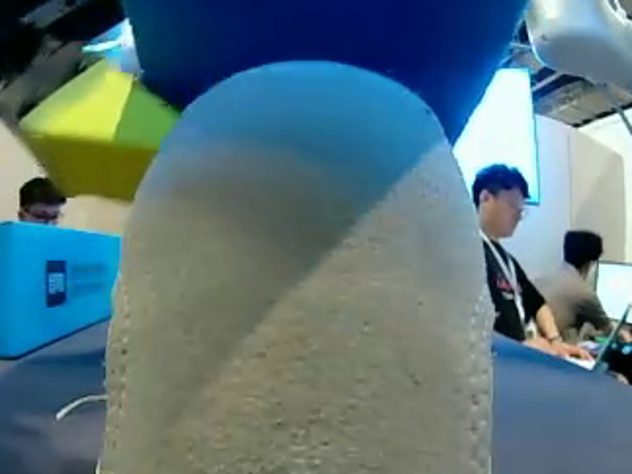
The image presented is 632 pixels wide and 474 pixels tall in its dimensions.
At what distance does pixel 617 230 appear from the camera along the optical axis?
2451 mm

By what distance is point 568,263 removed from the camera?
1.88m

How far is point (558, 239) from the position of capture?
87.90 inches

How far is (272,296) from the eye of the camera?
0.06 m

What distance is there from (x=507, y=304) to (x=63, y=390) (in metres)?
1.39

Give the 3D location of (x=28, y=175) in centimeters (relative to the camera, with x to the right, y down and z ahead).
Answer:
(-175.6, -49.1, 212.7)

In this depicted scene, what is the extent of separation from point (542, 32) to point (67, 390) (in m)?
0.61

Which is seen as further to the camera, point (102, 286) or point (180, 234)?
point (102, 286)

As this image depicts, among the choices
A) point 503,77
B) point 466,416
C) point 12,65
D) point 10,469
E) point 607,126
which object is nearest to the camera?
point 466,416

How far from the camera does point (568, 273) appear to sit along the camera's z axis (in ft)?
5.93

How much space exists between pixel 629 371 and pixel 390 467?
8.124ft

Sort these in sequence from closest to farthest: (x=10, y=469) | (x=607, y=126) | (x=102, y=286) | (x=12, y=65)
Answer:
1. (x=12, y=65)
2. (x=10, y=469)
3. (x=102, y=286)
4. (x=607, y=126)

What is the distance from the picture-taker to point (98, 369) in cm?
32.3

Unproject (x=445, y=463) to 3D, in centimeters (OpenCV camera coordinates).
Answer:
(2.1, 3.4, 5.5)

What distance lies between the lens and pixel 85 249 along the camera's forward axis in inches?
20.48

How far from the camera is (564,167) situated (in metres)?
2.29

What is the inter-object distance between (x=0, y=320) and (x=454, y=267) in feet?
1.40

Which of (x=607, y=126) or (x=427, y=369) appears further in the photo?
(x=607, y=126)

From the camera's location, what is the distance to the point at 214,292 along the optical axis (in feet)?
0.21

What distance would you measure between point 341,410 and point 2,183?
2.71m

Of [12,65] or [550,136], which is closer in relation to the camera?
[12,65]

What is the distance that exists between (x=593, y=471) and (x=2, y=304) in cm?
49.9

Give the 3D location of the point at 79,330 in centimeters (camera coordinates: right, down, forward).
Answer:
(-32.4, 11.3, 49.0)
